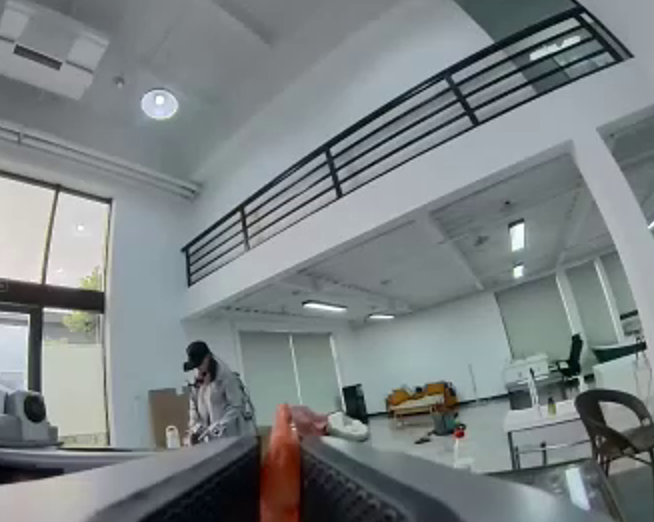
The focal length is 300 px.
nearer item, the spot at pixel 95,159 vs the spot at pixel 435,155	the spot at pixel 435,155
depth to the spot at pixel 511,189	2.92m
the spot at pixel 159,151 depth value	4.53m
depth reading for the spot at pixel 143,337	3.59m
